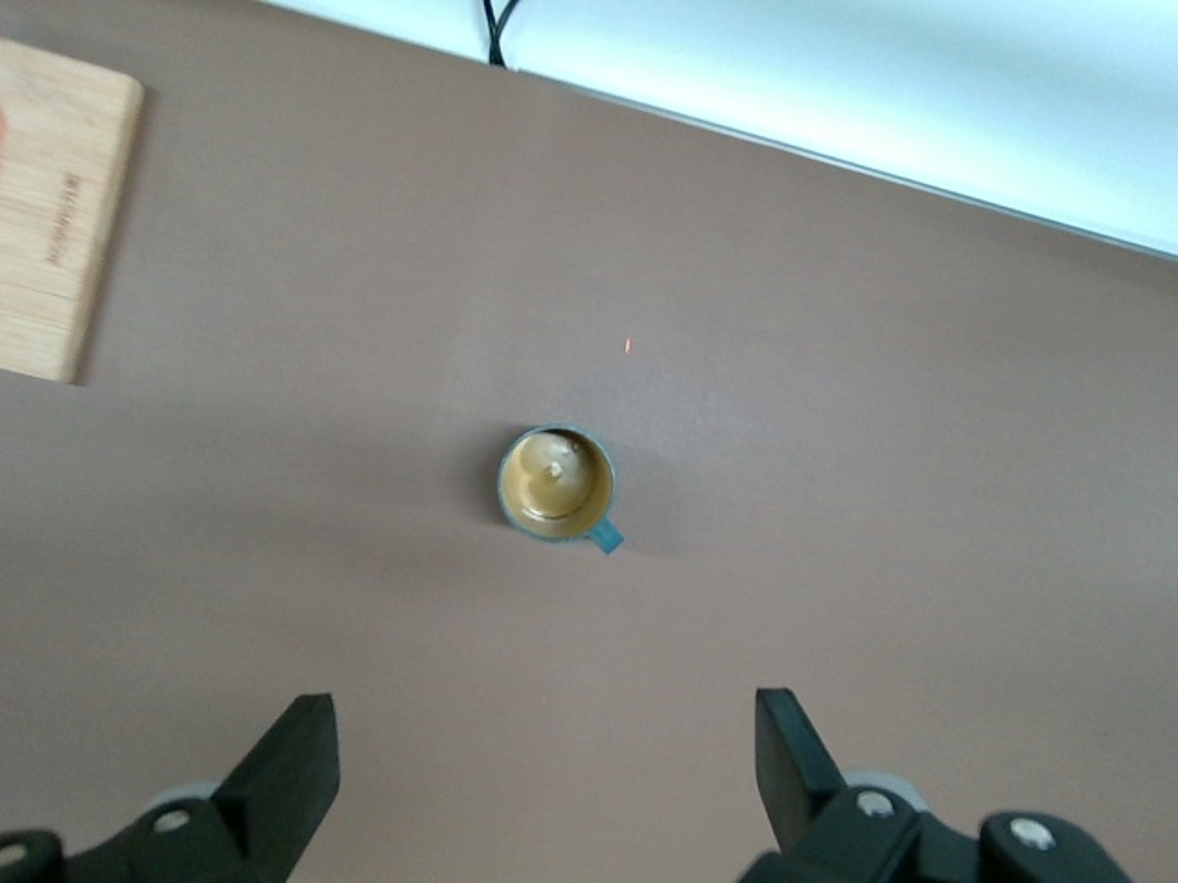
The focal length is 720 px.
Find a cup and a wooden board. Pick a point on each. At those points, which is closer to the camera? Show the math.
Cup: at (558, 479), depth ≈ 58.1 cm
Wooden board: at (67, 111), depth ≈ 52.8 cm
Comparison: 52.8 < 58.1
Answer: wooden board
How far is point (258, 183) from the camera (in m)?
0.56
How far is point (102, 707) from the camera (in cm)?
55.5
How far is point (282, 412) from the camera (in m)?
0.56
